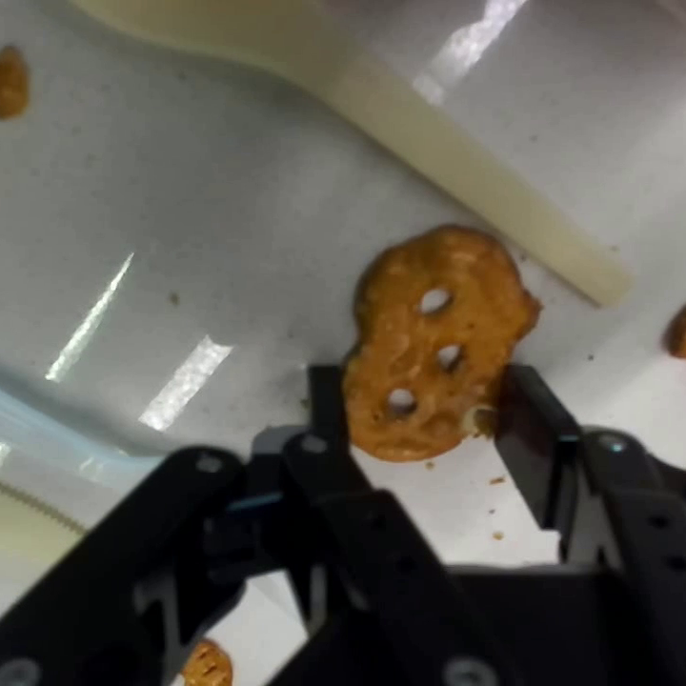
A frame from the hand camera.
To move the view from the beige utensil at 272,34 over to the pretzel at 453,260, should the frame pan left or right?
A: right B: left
A
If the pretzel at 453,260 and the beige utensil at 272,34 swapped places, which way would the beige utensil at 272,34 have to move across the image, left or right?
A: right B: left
A
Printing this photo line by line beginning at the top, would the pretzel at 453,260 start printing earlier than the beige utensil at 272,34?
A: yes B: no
B
